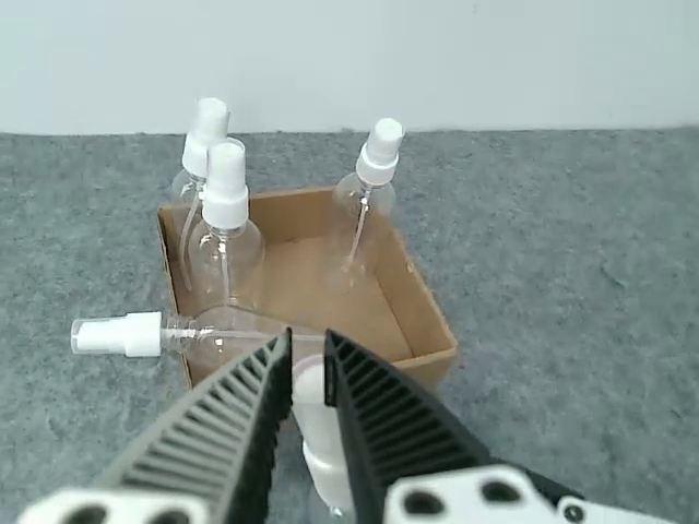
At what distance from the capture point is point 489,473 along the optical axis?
0.078 meters

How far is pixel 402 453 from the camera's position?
0.091m

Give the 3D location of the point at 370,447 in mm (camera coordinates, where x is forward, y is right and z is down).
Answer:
(92, 5, 34)

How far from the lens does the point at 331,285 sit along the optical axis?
440 mm

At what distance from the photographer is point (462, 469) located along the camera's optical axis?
82mm

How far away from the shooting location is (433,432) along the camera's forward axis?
9.3cm

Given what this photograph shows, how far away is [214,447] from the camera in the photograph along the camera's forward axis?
0.086 m

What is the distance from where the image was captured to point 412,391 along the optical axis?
10.6cm

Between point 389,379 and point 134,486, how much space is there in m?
0.055

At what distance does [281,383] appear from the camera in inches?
4.62

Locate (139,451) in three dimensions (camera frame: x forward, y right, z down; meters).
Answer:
(0.085, -0.035, 0.033)

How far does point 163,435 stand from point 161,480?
11 millimetres

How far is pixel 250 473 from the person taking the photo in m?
0.088

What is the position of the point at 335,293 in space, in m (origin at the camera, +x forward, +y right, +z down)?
(0.439, -0.005, 0.029)
